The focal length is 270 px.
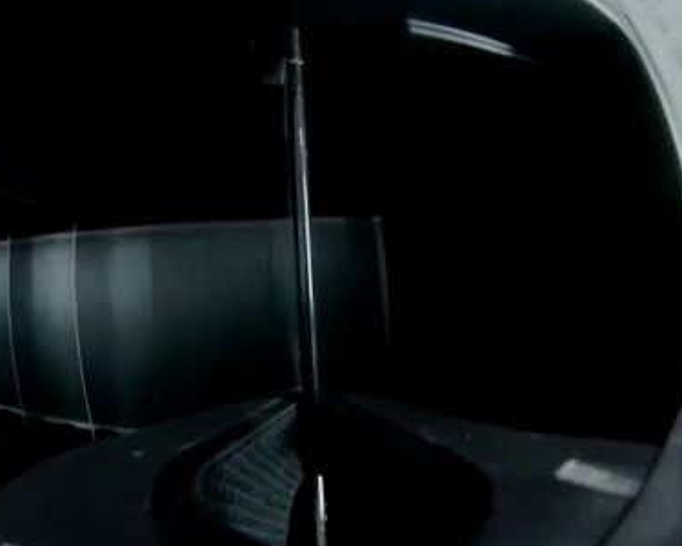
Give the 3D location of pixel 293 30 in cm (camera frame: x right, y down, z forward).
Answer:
(-1.7, -10.6, 9.4)

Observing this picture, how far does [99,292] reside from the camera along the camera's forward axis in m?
0.268

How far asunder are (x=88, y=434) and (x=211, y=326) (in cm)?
24.7

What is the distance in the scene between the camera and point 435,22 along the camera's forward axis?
0.273 ft

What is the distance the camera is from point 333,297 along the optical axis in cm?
33.4

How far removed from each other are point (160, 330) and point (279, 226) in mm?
194

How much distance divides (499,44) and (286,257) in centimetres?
27.9

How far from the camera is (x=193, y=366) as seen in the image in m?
0.294

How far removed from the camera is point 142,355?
0.920ft

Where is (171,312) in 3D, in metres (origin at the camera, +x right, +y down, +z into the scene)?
(-0.201, 0.050, 0.291)

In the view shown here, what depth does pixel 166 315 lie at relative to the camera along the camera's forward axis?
28.9 cm

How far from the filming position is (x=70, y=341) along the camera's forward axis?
255 mm

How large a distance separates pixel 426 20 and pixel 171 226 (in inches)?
12.72

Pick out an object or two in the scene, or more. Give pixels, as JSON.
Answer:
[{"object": "shelf", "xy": [299, 232]}]

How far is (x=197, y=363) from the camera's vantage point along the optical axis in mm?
296
